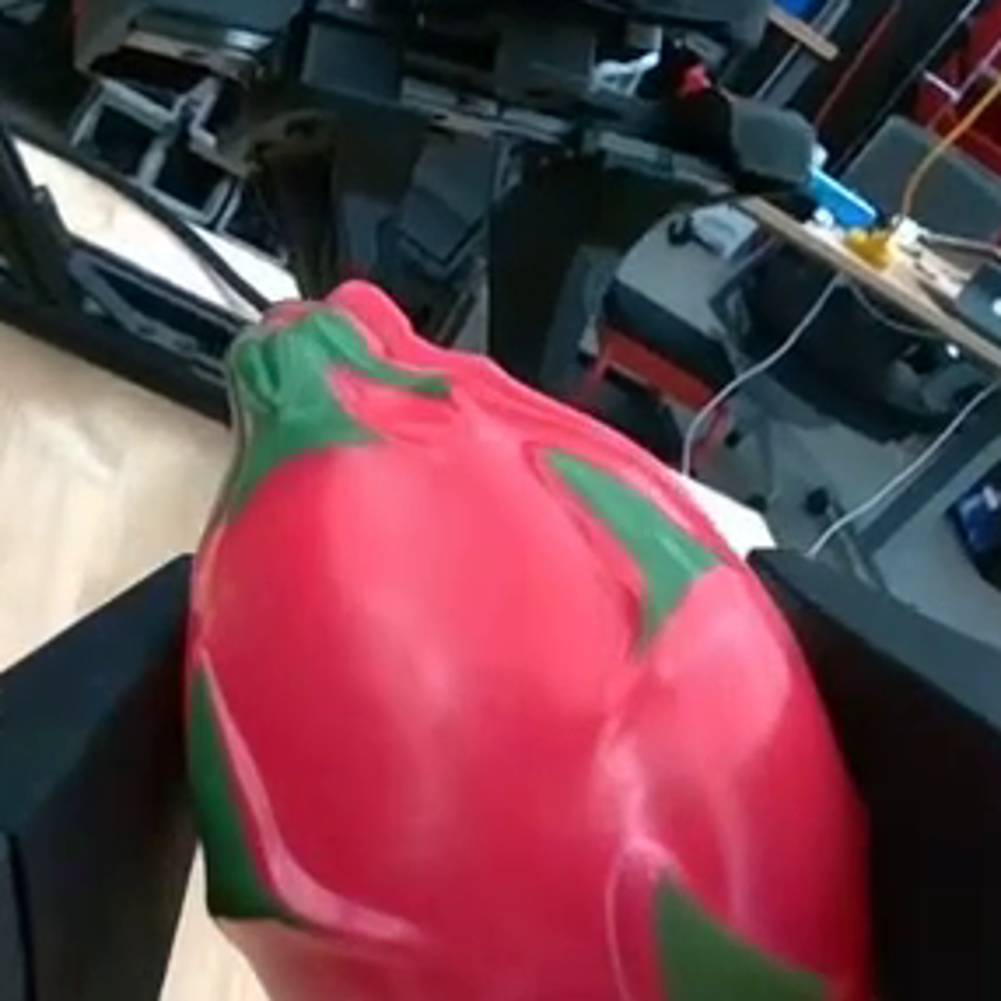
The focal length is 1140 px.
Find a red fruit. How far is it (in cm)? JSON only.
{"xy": [533, 824], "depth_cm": 6.7}
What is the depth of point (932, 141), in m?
2.80
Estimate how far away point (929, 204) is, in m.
2.79
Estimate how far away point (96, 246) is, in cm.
58.3
